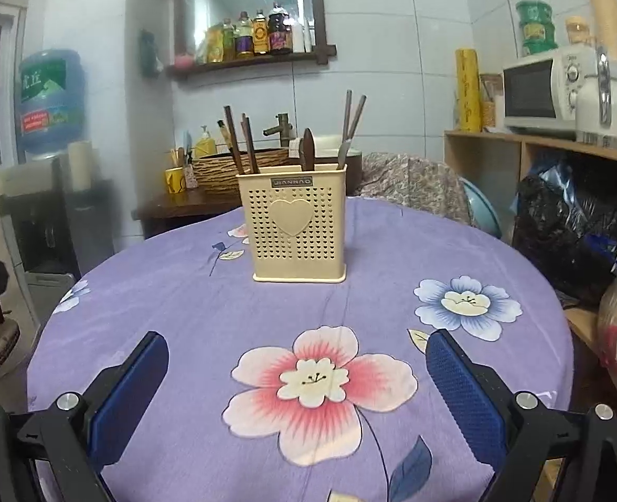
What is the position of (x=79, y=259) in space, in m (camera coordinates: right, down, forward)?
(-0.814, 0.035, 0.944)

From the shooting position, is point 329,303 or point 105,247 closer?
point 329,303

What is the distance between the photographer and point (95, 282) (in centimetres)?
46.6

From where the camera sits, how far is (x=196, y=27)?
1207 millimetres

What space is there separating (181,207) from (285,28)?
859mm

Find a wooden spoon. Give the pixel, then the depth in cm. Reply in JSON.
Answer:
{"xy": [306, 149], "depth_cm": 40.0}

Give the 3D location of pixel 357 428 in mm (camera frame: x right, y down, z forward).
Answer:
(38, 135, 219)

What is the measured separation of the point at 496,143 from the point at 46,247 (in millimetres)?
1860

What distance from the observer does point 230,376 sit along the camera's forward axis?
0.924 feet

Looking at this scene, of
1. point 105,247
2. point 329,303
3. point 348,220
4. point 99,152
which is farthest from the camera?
point 105,247

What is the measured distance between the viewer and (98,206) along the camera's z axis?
97.8cm

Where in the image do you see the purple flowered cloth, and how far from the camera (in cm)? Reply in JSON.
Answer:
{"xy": [297, 322], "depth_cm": 36.1}

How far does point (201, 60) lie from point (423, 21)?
40.97 inches

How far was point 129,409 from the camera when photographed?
0.074 meters

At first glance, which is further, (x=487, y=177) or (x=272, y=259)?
(x=487, y=177)

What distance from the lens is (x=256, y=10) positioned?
1164 mm

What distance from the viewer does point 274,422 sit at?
0.751ft

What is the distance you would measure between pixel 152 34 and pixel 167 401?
4.706 ft

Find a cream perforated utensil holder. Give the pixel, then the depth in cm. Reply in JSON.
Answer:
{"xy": [299, 225], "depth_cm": 42.1}

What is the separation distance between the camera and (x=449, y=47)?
3.936ft
